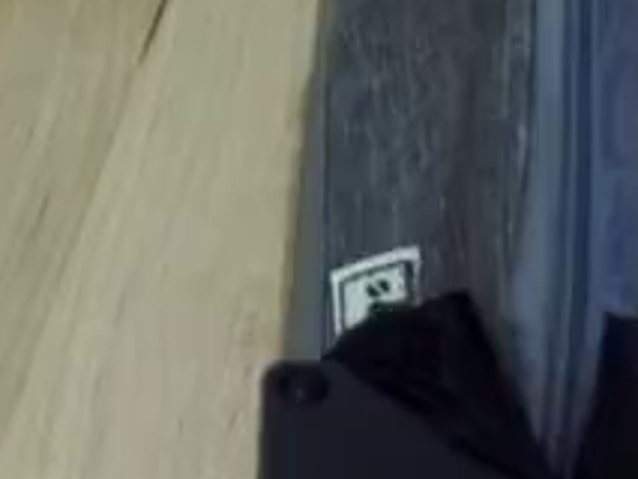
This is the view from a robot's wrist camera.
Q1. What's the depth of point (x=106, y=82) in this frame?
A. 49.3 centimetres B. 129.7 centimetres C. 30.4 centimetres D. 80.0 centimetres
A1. C.

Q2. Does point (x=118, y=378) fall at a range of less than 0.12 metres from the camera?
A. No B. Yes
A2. A.

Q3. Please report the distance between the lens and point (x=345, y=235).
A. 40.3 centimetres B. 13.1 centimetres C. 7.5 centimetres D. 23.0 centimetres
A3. D.

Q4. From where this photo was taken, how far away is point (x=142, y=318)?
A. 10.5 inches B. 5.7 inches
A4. A.

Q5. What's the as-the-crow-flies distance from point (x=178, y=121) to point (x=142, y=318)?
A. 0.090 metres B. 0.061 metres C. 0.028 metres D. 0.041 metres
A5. B.

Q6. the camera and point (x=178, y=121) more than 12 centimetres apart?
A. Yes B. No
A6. A.

